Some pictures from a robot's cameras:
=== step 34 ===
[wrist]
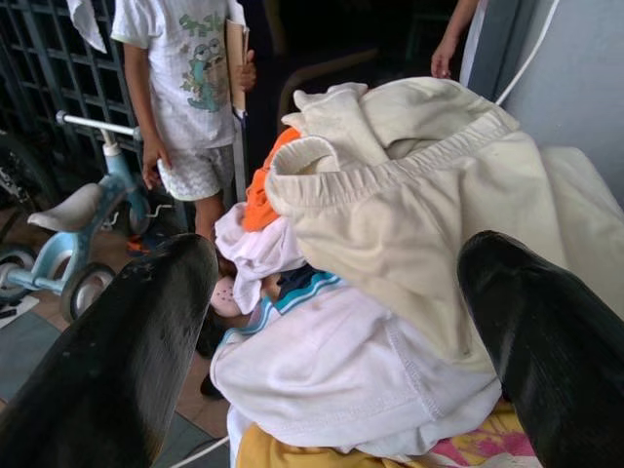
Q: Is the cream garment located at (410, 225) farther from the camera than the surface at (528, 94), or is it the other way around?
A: the surface at (528, 94)
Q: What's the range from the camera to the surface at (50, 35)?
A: 1.106 m
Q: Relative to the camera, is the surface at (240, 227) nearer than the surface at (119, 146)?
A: yes
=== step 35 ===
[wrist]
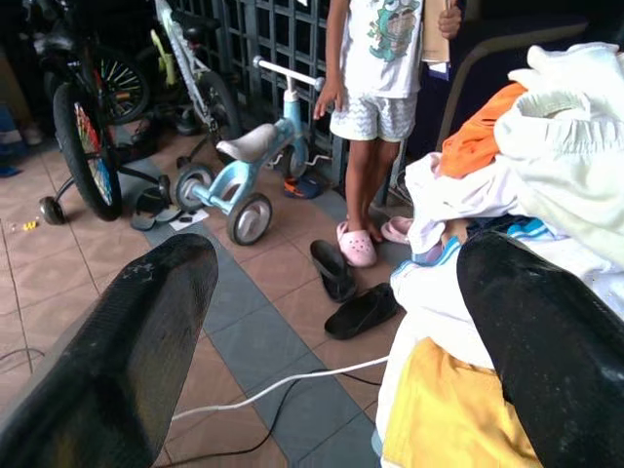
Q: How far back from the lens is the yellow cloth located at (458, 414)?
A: 0.261 m
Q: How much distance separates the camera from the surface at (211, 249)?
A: 0.101 m
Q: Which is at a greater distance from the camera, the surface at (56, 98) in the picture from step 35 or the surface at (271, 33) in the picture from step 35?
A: the surface at (271, 33) in the picture from step 35
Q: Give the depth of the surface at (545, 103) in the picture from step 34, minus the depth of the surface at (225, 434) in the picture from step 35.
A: -0.129 m
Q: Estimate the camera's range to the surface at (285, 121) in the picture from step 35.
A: 1.220 m
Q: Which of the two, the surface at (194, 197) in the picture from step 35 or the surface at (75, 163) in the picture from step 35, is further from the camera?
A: the surface at (194, 197) in the picture from step 35
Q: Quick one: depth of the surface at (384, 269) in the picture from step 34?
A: 0.212 m
